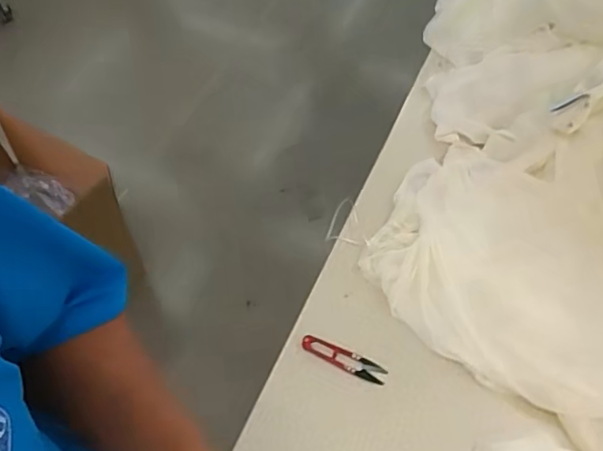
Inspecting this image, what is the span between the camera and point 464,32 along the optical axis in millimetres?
870

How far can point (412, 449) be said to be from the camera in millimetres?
553

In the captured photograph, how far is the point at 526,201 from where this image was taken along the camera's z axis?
26.19 inches

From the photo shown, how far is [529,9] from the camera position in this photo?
30.77 inches

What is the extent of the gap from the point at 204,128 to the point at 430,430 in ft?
4.49

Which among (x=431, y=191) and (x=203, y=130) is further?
(x=203, y=130)

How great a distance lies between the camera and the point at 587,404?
55.1cm

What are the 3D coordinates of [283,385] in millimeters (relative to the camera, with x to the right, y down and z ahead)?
(-20, 179, 593)

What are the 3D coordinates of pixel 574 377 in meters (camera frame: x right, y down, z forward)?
(0.287, 0.160, 0.555)

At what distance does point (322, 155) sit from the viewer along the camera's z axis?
160.8 centimetres

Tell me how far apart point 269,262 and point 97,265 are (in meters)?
1.39

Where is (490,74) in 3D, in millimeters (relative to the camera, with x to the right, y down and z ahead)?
(283, -227, 792)

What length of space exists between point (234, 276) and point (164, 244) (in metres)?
0.27

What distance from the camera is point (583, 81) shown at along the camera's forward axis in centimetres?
66.3

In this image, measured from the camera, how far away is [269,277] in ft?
5.81

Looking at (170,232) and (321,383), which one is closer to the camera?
(321,383)

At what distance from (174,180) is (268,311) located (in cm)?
55.2

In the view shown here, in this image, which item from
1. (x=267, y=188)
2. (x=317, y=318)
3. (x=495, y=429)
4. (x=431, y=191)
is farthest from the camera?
(x=267, y=188)

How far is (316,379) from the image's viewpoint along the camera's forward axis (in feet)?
1.96

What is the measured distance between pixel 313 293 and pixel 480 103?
1.256 feet

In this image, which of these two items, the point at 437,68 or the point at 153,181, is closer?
the point at 437,68

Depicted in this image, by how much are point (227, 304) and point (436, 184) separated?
1.23 m

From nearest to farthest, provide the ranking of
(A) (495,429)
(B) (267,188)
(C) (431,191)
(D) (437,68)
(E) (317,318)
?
(A) (495,429)
(E) (317,318)
(C) (431,191)
(D) (437,68)
(B) (267,188)
